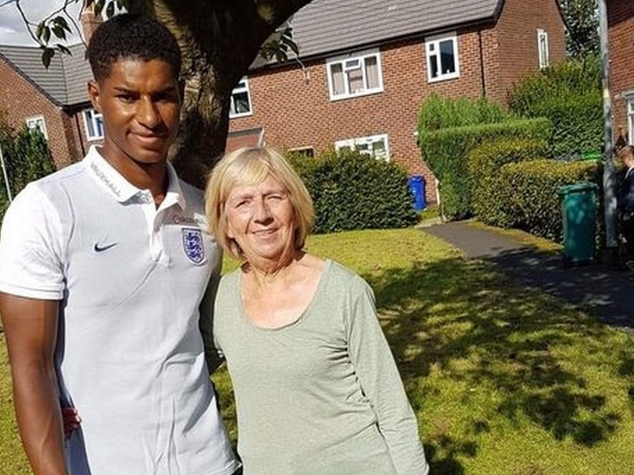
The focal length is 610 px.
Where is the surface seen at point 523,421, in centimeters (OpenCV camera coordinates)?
(154, 137, 449)

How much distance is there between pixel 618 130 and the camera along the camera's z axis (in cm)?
1788

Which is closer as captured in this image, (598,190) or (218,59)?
(218,59)

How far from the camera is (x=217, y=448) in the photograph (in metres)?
1.87

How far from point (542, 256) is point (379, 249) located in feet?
12.3

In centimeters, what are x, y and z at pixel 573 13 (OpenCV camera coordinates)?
(2070, -1810, 4718)

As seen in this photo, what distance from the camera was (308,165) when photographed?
17667 mm

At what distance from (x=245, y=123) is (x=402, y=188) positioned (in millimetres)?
9941

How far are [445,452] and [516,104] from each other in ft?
63.7

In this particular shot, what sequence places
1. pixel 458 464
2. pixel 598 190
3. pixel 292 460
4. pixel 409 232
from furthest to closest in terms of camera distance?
pixel 409 232
pixel 598 190
pixel 458 464
pixel 292 460

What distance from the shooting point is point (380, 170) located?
57.7 feet

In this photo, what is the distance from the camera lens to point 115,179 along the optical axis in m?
1.71

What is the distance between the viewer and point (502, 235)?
43.9ft

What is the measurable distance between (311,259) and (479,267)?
8657mm

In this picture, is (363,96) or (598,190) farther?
(363,96)

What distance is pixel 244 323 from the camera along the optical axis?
74.4 inches

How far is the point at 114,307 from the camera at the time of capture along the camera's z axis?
1655 mm

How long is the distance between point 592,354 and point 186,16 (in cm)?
495

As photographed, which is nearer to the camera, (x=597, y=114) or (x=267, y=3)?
(x=267, y=3)

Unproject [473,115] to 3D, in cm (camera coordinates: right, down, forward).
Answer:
(502, -394, 1910)

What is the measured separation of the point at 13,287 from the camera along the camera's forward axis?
59.4 inches

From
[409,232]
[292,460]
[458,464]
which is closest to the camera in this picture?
[292,460]

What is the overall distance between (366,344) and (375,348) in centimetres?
3
